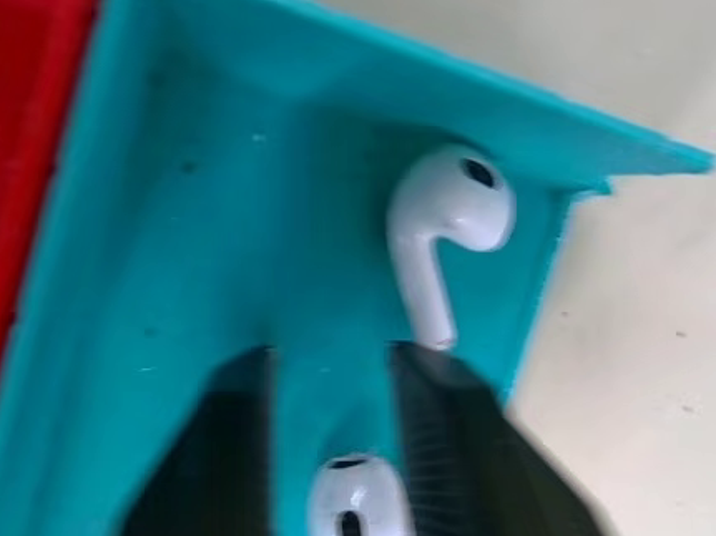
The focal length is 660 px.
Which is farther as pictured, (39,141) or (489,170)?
(489,170)

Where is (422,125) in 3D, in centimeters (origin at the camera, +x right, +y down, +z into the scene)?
(1.0, -2.2, 10.4)

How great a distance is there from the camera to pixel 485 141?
104mm

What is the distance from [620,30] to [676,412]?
0.076 metres

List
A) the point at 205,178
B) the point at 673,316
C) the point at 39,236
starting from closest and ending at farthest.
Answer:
the point at 39,236 → the point at 205,178 → the point at 673,316

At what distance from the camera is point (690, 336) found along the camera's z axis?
138mm

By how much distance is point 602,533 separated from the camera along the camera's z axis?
0.222 feet

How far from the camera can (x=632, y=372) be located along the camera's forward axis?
0.135 metres

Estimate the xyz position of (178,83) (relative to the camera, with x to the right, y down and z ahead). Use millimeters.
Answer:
(-27, -27, 97)

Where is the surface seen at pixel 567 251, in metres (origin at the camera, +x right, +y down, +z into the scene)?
(0.039, -0.003, 0.127)

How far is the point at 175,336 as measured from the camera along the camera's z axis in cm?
10.0

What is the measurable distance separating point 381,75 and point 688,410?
0.101 metres

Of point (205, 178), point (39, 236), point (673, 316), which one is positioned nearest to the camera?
point (39, 236)

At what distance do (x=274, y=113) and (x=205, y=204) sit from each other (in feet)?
0.059

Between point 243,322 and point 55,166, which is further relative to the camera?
point 243,322

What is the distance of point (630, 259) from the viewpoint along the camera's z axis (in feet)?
0.431

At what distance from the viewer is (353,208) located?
0.107 metres

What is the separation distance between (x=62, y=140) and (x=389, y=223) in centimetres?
5.0

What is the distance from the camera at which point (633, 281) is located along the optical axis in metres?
0.132

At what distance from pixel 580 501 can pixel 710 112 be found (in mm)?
96

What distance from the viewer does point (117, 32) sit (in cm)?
7.0
